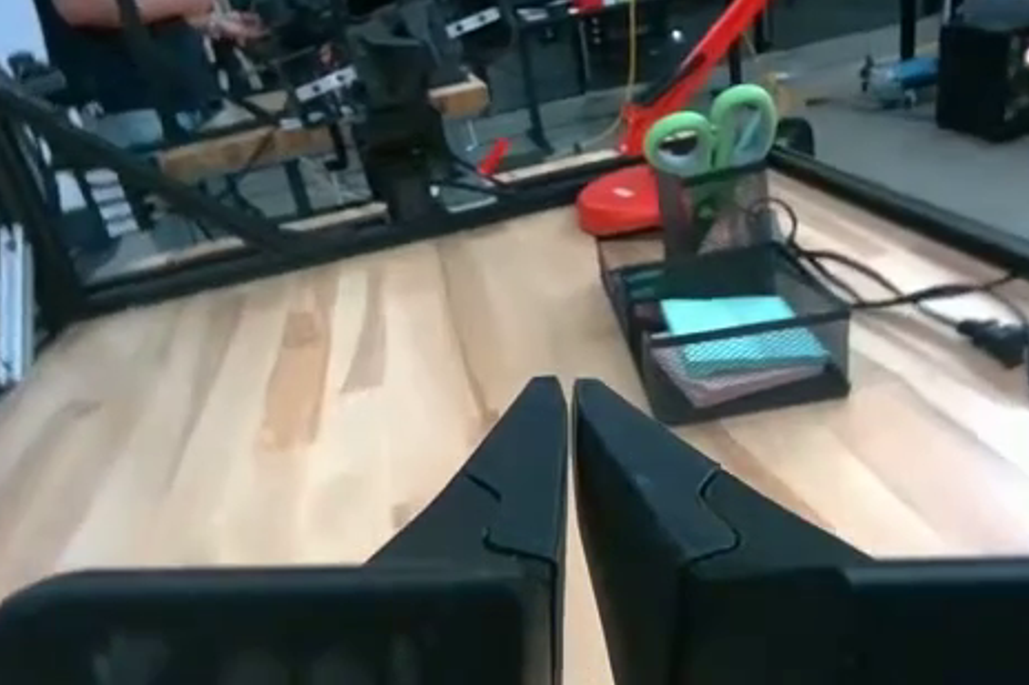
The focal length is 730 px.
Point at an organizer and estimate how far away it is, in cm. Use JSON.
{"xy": [730, 320], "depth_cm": 43.1}
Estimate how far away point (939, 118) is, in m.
3.264
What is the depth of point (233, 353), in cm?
57.9
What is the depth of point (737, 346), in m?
0.394
